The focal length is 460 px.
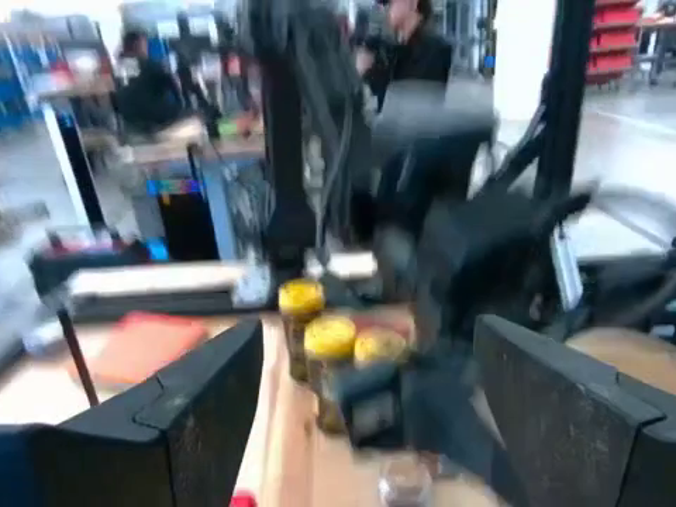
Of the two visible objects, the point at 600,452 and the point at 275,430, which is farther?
the point at 275,430

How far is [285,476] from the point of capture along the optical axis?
406 mm

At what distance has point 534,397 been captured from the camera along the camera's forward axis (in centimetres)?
8.1

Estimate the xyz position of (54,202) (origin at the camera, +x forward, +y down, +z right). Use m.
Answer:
(4.231, -0.485, -2.684)

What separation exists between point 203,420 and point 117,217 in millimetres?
4034

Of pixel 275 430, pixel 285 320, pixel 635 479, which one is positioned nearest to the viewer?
pixel 635 479

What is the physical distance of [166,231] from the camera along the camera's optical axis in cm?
239.7

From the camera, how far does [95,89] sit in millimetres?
3154

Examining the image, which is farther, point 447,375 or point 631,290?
point 631,290

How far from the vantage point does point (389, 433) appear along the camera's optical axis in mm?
233

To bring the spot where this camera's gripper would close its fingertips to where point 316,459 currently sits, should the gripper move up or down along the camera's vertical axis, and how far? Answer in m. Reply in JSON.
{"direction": "down", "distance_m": 0.172}

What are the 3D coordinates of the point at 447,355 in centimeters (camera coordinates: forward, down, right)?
(22.6, 5.1, 5.4)

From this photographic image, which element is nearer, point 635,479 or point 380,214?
point 635,479

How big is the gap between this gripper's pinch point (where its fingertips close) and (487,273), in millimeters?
135

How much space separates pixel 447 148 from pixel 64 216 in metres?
4.437

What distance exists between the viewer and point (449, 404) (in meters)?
0.205

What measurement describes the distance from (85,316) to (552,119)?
693 millimetres

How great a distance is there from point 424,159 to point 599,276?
1.661ft

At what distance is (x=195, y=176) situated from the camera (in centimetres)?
222.1

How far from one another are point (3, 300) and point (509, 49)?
4.287 meters

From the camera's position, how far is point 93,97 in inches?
125.27

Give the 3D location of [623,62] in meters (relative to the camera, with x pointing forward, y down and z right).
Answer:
(4.621, -1.927, 2.878)

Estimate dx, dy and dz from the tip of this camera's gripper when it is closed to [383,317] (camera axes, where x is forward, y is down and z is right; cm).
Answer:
(52.4, 6.9, 5.5)

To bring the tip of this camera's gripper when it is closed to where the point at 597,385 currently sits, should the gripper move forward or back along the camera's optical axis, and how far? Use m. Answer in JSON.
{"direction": "back", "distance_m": 0.041}

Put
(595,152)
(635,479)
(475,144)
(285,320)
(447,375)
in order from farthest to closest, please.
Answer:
(595,152), (285,320), (475,144), (447,375), (635,479)

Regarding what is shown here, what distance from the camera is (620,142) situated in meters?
3.830
